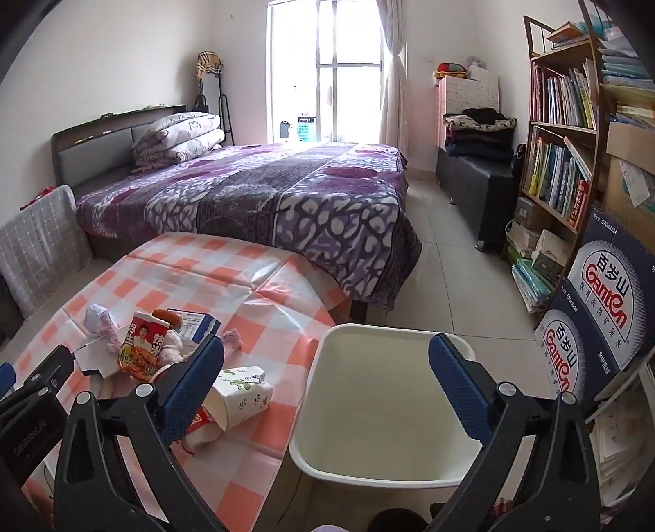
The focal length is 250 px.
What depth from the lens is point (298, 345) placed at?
0.331 metres

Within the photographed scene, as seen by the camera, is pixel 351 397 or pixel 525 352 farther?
pixel 525 352

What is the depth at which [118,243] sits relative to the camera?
2.883 feet

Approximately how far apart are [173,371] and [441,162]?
2.348m

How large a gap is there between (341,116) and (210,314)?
2.568 metres

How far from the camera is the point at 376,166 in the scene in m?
0.919

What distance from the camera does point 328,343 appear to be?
13.84 inches

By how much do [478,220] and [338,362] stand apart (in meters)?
1.046

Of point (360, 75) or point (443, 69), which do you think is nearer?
point (443, 69)

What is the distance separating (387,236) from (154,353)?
0.500 m

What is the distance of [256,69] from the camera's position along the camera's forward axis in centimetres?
207.1

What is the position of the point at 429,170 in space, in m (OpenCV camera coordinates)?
(1.023, -0.982, 2.270)

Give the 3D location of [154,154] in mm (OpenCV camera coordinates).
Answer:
(-1324, -862, 1459)

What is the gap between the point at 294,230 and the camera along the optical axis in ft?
1.939

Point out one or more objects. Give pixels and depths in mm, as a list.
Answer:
- cream plastic waste bin [380,409]: 437 mm
- white leaf-print paper cup [242,395]: 213 mm

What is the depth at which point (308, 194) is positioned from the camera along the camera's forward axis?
61.0 cm

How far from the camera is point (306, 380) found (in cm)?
28.7
